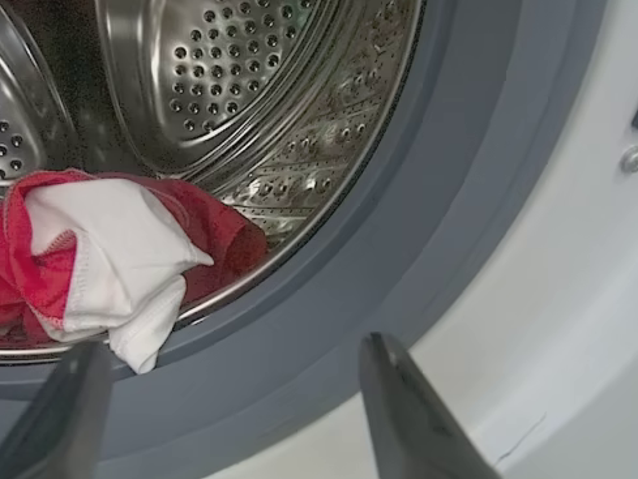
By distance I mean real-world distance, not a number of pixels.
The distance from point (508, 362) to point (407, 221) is 3.2 inches.
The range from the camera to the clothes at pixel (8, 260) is 10.6 inches.
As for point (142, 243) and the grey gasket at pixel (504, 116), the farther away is point (142, 243).
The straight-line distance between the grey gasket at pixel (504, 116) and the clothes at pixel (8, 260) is 8.2 inches.
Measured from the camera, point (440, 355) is 9.9 inches away.
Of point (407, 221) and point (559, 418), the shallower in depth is point (407, 221).
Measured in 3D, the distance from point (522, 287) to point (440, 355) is 1.6 inches.
